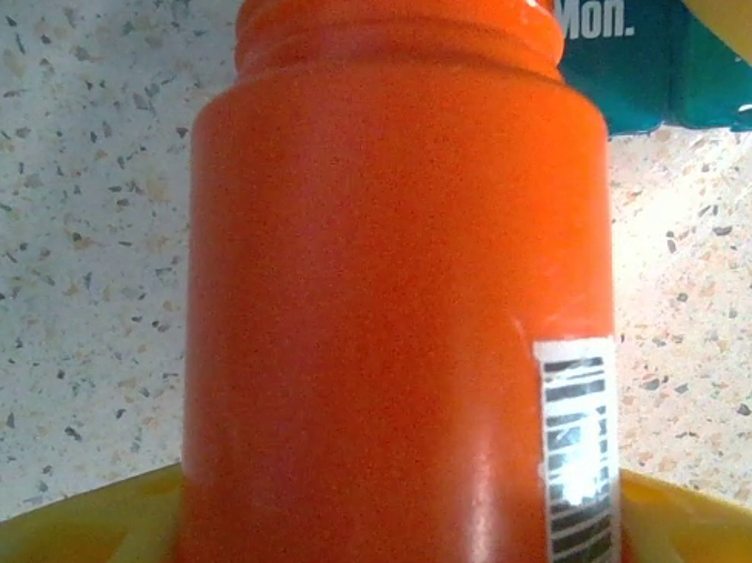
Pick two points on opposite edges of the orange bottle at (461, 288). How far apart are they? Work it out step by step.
Real size ≈ 4.6 cm
Edge pixels: (188, 288), (612, 288)
Apparent size = 612 - 188 = 424 px
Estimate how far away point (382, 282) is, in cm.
5.5
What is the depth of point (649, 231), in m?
0.132
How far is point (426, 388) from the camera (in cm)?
5.5
